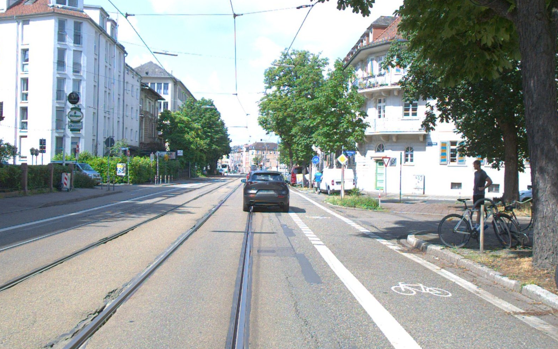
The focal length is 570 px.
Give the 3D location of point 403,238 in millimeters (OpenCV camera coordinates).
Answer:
(3222, 1572, 14816)

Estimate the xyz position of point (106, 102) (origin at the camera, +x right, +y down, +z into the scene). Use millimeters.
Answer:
(-19505, -7737, 64005)

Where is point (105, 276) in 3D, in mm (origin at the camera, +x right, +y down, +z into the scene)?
(-2496, 1395, 8123)

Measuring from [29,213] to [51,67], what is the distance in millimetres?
38264

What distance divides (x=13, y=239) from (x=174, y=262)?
4.69 m

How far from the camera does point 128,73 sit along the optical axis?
245 ft

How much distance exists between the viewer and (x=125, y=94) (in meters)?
72.8

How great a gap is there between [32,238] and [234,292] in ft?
22.5

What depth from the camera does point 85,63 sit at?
55769 millimetres

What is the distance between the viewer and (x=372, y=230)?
1662cm

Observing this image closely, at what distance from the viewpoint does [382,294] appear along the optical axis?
24.4 feet

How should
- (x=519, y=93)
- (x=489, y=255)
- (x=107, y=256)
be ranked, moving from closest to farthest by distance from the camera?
1. (x=107, y=256)
2. (x=489, y=255)
3. (x=519, y=93)

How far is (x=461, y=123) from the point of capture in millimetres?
23430

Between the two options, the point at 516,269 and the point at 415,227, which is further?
the point at 415,227

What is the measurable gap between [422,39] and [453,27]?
68.9 inches

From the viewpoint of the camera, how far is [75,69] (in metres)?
55.4

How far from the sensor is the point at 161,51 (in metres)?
38.7

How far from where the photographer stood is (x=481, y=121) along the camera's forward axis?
79.4 ft

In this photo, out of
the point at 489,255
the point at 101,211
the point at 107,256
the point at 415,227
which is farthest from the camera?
the point at 101,211

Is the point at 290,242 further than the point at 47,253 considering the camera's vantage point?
Yes

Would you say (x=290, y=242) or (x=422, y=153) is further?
(x=422, y=153)

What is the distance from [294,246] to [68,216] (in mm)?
9657

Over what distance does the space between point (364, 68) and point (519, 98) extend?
84.0 ft
